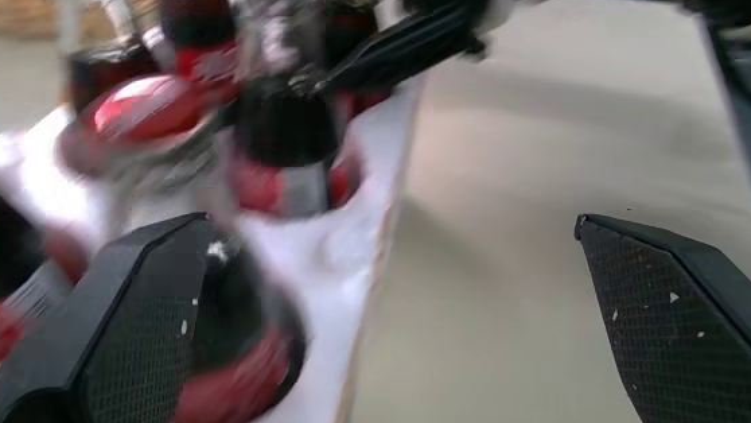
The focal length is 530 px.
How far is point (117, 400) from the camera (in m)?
0.06
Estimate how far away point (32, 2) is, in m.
0.48
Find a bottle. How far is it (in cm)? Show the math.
Position in the image: (102, 47)
Endpoints: (57, 31), (130, 5)
Span in pixels = √((130 - 57)² + (31 - 5)²) = 77 px
True span ≈ 3.0 cm
Distance = focal length × true span / span in pixels = 530 × 3.0 / 77 = 20.6 cm
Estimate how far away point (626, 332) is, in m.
0.09
